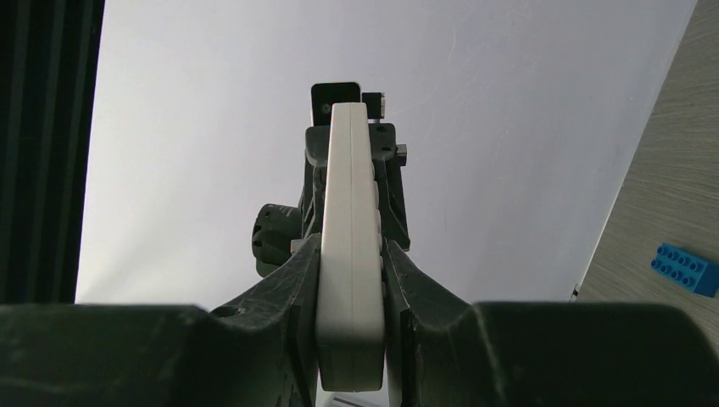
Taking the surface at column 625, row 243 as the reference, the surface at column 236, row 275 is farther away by 225 millimetres.
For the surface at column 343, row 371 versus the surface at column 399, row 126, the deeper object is the surface at column 399, row 126.
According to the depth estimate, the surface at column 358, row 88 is 300 millimetres from the camera.
